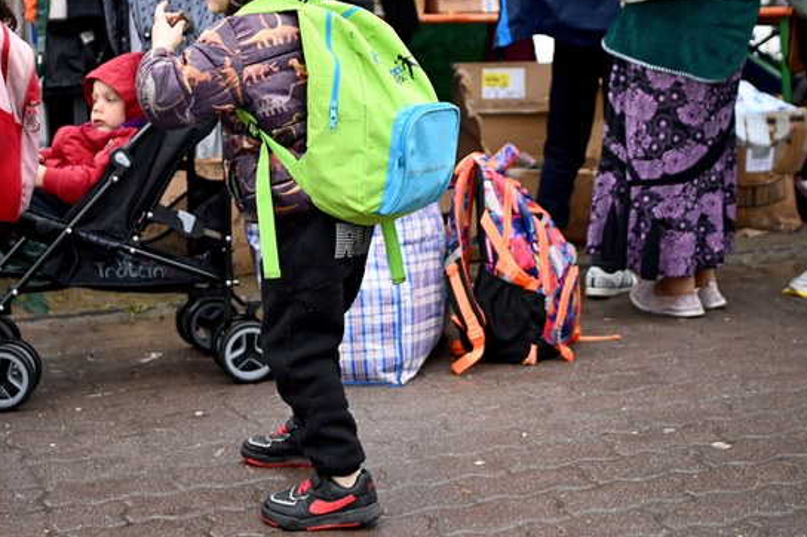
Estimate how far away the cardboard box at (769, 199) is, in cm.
708.6
